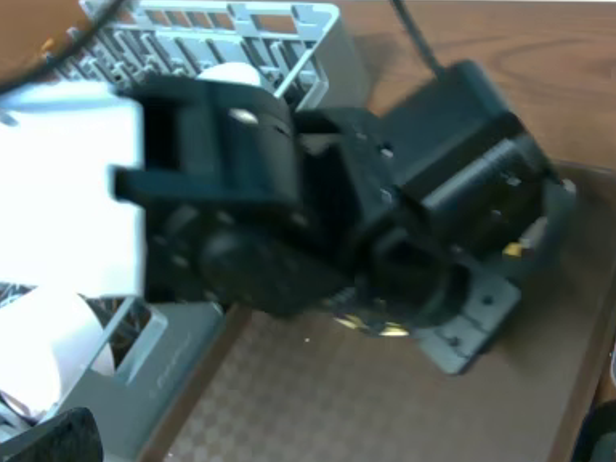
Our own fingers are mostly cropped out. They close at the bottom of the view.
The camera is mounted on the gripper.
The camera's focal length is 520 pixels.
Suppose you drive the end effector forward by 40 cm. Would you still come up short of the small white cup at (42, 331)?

no

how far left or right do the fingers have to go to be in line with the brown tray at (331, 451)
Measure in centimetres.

1.5 cm to the left

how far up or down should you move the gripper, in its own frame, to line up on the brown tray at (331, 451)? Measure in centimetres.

21.6 cm down

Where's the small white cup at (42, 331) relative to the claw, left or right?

left

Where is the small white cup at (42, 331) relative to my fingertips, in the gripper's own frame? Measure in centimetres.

23.8 cm to the left, 13.9 cm down, 26.6 cm forward

